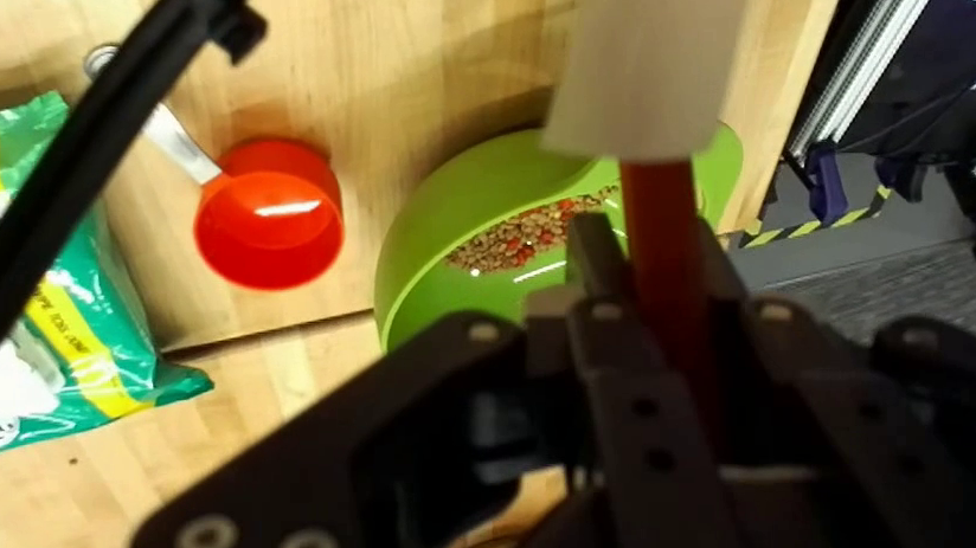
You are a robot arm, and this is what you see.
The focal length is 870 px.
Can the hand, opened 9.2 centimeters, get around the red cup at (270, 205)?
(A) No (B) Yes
(B)
